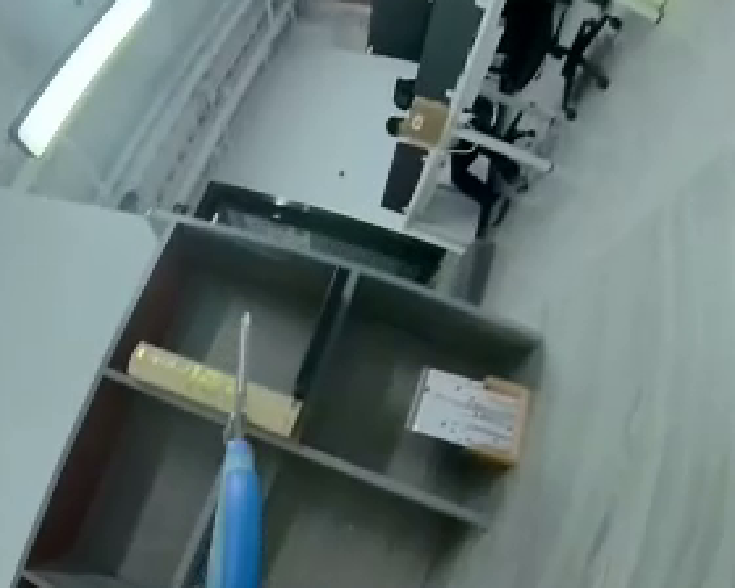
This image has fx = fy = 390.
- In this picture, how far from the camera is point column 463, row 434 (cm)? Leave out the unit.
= 51.5
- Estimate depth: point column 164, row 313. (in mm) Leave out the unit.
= 584
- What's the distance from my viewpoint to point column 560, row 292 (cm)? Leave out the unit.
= 58.2
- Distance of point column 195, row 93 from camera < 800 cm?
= Yes.
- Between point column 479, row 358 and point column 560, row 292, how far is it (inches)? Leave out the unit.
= 6.5
